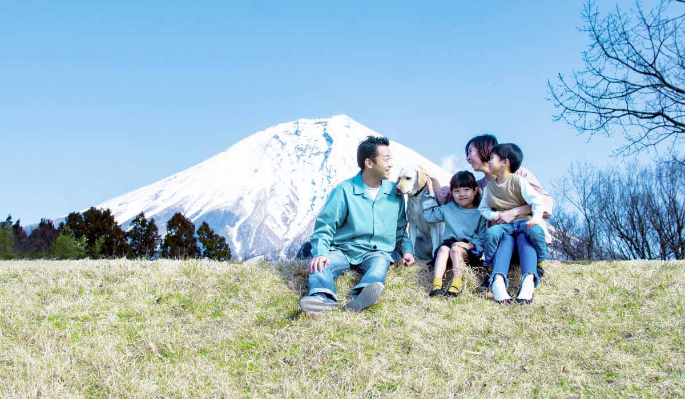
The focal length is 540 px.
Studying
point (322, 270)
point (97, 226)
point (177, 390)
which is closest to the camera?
point (177, 390)

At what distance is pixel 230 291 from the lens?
236 inches

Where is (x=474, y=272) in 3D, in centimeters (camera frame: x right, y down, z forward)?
(148, 82, 607)

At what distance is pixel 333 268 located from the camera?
230 inches

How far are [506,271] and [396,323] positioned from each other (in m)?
1.38

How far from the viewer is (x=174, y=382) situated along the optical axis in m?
4.22

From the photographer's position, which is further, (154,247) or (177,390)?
(154,247)

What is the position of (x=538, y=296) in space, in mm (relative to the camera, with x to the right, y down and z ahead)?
(2111, 1041, 5832)

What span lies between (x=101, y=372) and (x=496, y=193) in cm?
420

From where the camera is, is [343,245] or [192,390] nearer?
[192,390]

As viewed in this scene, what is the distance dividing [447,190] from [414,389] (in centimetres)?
295

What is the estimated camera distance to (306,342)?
188 inches

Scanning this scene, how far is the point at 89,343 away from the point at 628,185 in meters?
22.1

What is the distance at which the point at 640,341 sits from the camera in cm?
490

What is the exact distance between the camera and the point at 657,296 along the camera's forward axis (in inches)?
229

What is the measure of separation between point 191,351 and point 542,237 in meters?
3.65

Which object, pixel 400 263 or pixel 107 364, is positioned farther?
pixel 400 263

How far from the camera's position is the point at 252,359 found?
462cm

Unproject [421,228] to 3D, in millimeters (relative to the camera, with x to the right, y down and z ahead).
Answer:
(970, 361, 6648)

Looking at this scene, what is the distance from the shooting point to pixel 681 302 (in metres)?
5.67

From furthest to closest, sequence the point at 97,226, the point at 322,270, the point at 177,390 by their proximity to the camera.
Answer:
the point at 97,226
the point at 322,270
the point at 177,390

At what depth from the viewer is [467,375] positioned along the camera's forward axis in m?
4.29

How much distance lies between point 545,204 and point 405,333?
227cm
